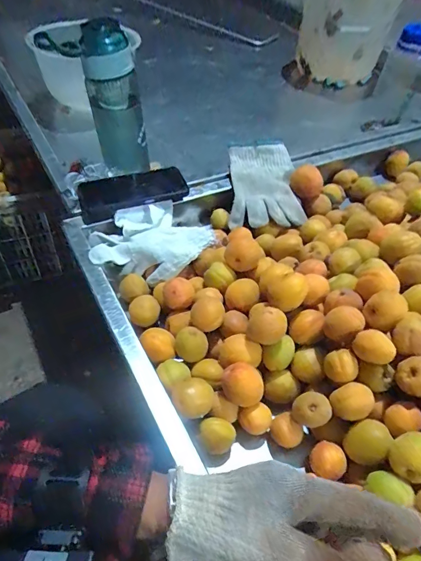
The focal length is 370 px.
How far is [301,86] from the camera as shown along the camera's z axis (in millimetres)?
1137

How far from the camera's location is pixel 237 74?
111.9 cm

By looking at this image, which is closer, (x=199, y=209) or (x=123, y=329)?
(x=123, y=329)

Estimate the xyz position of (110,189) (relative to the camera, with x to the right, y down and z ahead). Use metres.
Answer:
(-0.169, -0.144, 0.639)

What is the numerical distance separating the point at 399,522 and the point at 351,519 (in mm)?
27

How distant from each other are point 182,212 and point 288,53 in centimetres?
80.5

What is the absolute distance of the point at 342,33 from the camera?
3.397 ft

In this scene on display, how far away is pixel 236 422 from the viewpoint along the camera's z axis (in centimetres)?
41.0

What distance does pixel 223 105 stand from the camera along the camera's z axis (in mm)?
1006

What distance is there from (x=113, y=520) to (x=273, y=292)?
0.292 meters

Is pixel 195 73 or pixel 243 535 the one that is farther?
pixel 195 73

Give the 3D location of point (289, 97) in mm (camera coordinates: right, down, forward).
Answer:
(204, -476, 1137)

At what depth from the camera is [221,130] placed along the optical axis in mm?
963

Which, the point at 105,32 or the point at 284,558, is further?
the point at 105,32

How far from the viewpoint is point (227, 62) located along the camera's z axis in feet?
3.752

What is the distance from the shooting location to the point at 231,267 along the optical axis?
0.514 m

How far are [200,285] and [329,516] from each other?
0.344 meters

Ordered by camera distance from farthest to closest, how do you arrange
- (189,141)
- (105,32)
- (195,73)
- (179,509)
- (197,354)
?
(195,73) → (189,141) → (105,32) → (197,354) → (179,509)

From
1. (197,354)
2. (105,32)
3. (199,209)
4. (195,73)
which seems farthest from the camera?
(195,73)

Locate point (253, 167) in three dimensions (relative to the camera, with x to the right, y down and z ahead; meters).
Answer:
(0.069, -0.186, 0.699)

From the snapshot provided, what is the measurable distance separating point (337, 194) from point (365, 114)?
42.8 centimetres

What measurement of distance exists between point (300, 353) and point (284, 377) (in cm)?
3.4

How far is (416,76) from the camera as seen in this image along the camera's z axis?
36.08 inches
